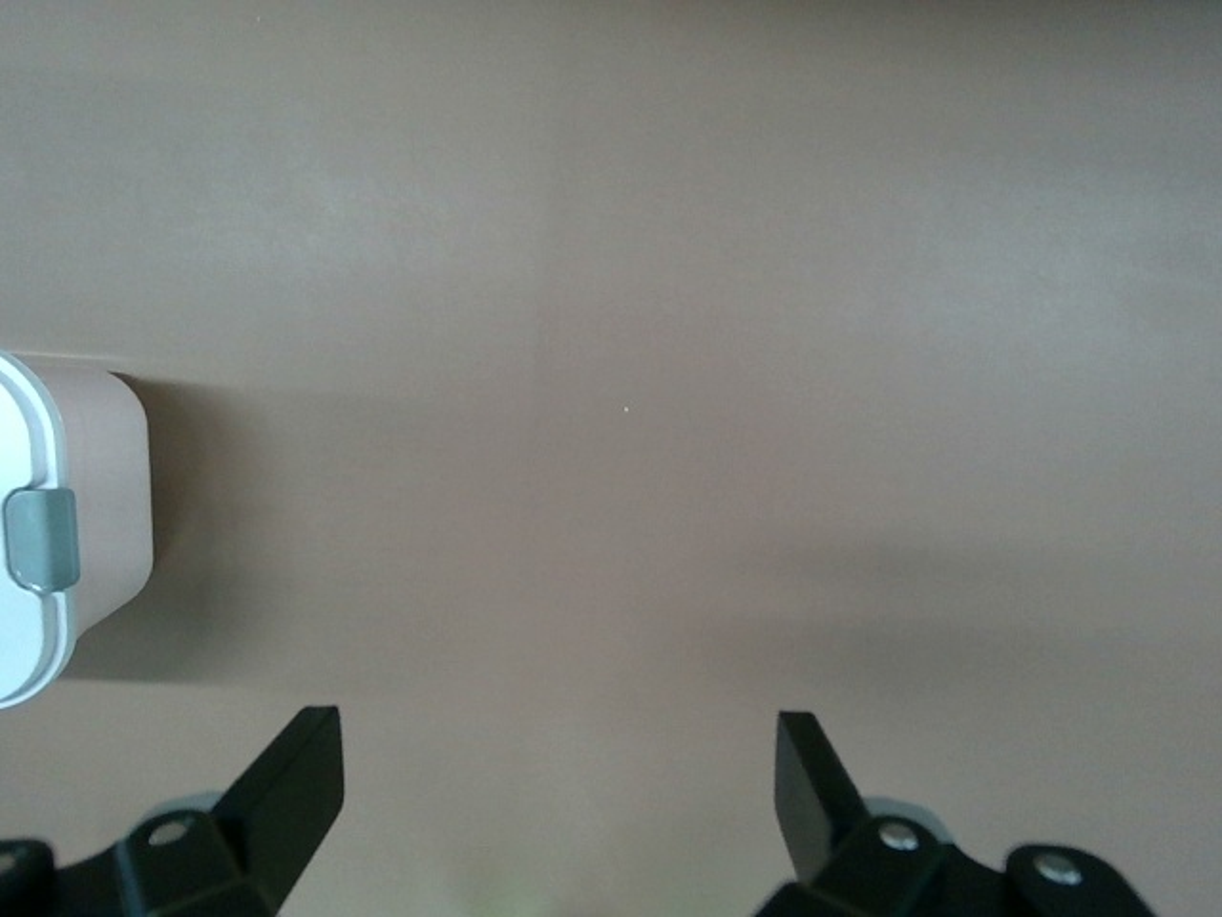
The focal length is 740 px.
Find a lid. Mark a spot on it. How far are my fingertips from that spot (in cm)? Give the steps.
Where the fingertips would meet: pixel (567, 730), depth ≈ 16.4 cm
Lid: pixel (41, 562), depth ≈ 44.7 cm
Ahead = object depth − fingertip depth = 44.7 − 16.4 = 28.3 cm
Right of the fingertips ≈ -34.1 cm
Down from the fingertips ≈ 0.2 cm
Total distance = √(ahead² + right² + down²) = √(28.3² + (-34.1)² + 0.2²) = 44.3 cm
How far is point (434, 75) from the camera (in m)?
0.56
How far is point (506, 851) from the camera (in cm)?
65.6
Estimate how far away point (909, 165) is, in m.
0.57
